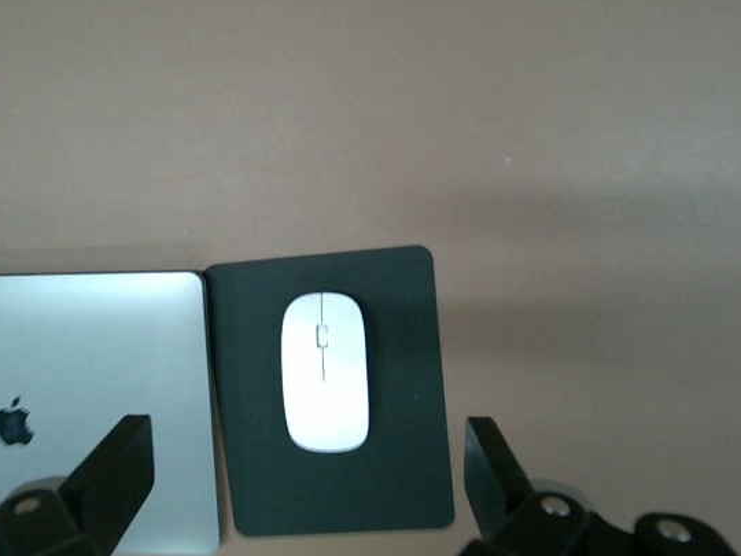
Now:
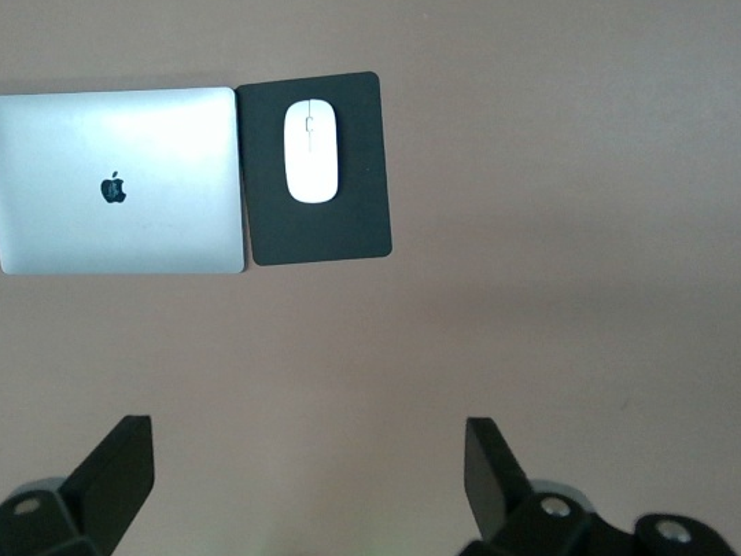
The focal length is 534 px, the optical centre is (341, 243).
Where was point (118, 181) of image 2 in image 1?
[21, 413]
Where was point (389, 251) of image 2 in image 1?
[449, 521]
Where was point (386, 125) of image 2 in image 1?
[444, 328]
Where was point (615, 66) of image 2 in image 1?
out of view
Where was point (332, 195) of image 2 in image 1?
[360, 441]
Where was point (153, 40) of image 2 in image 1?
[75, 197]
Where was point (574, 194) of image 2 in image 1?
out of view
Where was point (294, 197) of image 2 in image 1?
[298, 443]
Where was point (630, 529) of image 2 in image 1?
on the gripper
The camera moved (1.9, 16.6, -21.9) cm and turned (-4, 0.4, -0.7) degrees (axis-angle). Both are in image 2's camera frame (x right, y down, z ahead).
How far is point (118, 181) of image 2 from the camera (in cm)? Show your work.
Same point in image 1: (21, 413)
Lens distortion: small
With the camera's turn undone = (21, 413) rotated by (4, -0.4, 0.7) degrees = (20, 370)
Shift in y = 370 - 181 = 189 px
Pixels from centre = 370 - 243 = 127 px
Depth = (focal length · move down - pixels from centre · move ahead) / shift = (534 · 16.6 - 127 · (-21.9)) / 189 = (8864.4 - (-2781.3)) / 189 = 11645.7 / 189 = 61.6 cm
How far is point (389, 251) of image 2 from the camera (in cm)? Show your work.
Same point in image 1: (449, 521)
Lens distortion: small
With the camera's turn undone = (449, 521) rotated by (4, -0.4, 0.7) degrees = (439, 476)
Shift in y = 476 - 251 = 225 px
Pixels from centre = 476 - 243 = 233 px
Depth = (focal length · move down - pixels from centre · move ahead) / shift = (534 · 16.6 - 233 · (-21.9)) / 225 = (8864.4 - (-5102.7)) / 225 = 13967.1 / 225 = 62.1 cm
